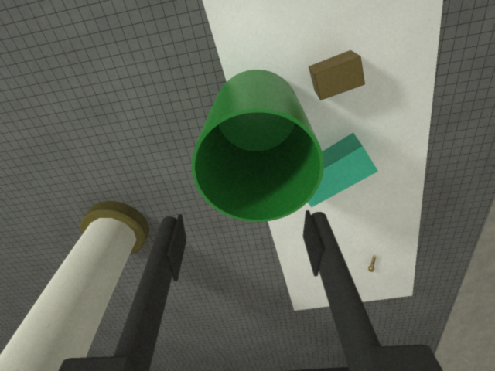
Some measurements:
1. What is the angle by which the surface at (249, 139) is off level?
0°
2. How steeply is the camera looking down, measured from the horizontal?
56°
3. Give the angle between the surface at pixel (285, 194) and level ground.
89°
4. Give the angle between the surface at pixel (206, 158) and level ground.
89°
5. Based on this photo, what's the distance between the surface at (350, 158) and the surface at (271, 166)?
8.7 cm
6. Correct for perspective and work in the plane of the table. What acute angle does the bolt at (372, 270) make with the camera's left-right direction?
86°
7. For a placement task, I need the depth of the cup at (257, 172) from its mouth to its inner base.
12.0 cm
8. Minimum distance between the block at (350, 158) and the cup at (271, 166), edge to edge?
3.8 cm
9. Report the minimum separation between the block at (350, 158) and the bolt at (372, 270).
16.4 cm
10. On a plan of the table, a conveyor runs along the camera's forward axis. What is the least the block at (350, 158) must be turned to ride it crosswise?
38°
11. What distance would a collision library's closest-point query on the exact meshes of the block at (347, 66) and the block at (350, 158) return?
6.2 cm
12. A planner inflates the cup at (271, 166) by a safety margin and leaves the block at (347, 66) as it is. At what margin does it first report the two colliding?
1.9 cm
